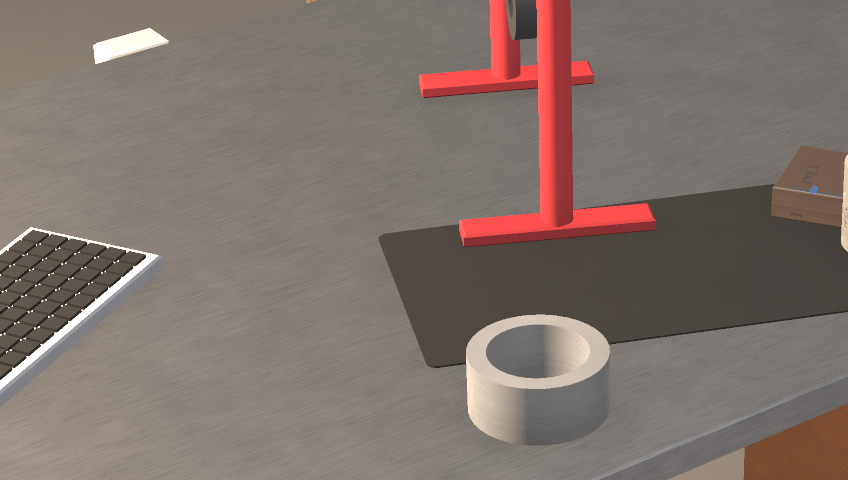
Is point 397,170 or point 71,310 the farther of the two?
point 397,170

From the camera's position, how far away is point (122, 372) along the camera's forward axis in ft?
6.363

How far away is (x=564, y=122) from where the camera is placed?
80.56 inches

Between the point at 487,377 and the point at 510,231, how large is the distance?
286 mm

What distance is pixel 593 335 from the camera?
186.7 centimetres

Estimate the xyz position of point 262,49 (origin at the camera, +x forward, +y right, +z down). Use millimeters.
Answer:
(2458, -156, -184)

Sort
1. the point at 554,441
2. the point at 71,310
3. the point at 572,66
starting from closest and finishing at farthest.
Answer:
the point at 554,441 → the point at 71,310 → the point at 572,66

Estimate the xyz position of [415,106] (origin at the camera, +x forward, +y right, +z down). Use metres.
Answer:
(2.333, -0.008, -0.123)

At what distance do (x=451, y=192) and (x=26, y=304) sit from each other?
391 mm

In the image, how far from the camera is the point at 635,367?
191.7 cm

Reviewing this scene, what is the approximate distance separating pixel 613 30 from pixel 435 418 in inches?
27.93

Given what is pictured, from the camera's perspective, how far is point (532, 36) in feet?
6.956

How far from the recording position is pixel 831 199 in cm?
208.5

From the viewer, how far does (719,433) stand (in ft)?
6.045

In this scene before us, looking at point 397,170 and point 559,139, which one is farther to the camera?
point 397,170

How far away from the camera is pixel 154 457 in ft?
6.017

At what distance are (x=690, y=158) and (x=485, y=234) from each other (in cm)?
23.6

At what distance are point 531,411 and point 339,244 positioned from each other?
13.66 inches

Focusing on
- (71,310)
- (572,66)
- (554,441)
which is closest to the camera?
(554,441)

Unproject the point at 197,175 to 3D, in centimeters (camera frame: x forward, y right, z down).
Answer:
(222.7, -19.9, -5.7)

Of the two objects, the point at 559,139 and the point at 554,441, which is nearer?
the point at 554,441

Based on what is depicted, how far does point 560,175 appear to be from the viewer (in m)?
2.067

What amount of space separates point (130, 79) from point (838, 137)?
66.8 cm
